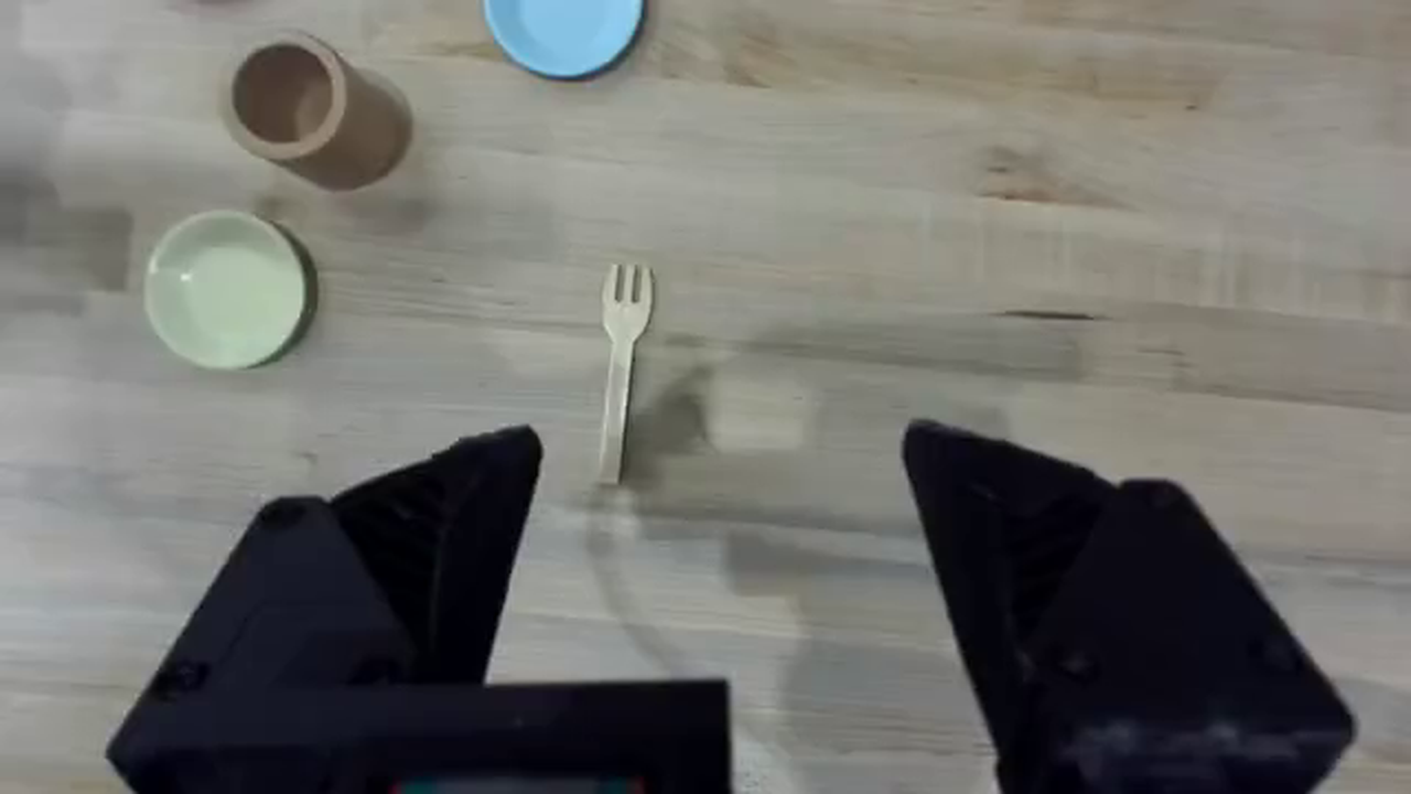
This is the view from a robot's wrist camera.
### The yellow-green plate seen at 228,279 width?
8.1 cm

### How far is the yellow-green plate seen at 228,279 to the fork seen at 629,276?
20.4 cm

